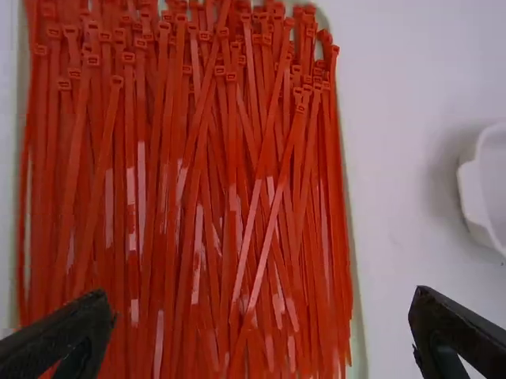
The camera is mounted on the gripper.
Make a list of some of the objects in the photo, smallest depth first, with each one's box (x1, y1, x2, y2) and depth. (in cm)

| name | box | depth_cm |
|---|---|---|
| red zip tie | [28, 45, 49, 321] | 20.6 |
| red zip tie | [112, 29, 128, 377] | 21.6 |
| red zip tie | [74, 75, 123, 297] | 21.6 |
| red zip tie | [50, 54, 100, 310] | 21.8 |
| red zip tie | [55, 78, 74, 302] | 22.6 |
| red zip tie | [122, 52, 140, 373] | 23.3 |
| red zip tie | [134, 38, 147, 257] | 23.7 |
| white plastic container | [457, 122, 506, 257] | 34.4 |

